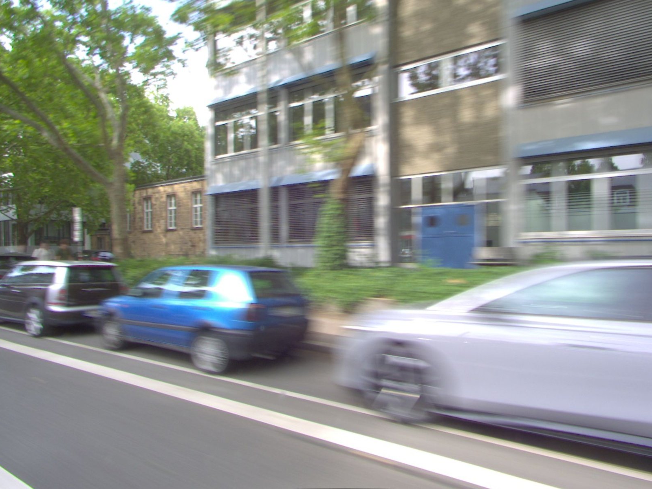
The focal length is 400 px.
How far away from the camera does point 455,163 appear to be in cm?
1296

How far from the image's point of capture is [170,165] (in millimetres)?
48662

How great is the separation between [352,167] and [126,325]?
20.1 feet

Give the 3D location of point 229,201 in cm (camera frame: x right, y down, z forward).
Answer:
(-460, -195, 1936)

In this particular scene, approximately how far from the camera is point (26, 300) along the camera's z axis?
27.1 ft

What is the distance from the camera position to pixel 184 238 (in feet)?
119

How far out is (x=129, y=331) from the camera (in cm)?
646

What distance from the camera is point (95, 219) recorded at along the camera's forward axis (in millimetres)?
33102

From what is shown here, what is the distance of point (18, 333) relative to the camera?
8.13 metres

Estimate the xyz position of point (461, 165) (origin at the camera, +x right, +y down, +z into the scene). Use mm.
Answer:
(4376, -2446, 12817)

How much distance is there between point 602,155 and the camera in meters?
10.4

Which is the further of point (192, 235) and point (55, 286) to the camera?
point (192, 235)

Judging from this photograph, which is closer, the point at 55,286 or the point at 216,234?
the point at 55,286

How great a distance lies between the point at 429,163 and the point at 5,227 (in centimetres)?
6933

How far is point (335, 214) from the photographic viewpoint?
10621 mm

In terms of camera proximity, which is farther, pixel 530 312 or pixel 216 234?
pixel 216 234

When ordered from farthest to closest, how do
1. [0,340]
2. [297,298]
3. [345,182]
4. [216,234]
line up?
[216,234]
[345,182]
[0,340]
[297,298]

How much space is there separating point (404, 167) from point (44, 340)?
36.2ft

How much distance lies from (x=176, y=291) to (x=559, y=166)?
34.1 feet

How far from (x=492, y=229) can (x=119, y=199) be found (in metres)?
21.9

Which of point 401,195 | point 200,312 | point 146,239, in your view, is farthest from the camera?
point 146,239

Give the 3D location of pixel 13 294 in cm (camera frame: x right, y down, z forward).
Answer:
(-594, 91, 785)

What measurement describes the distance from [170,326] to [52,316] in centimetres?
346
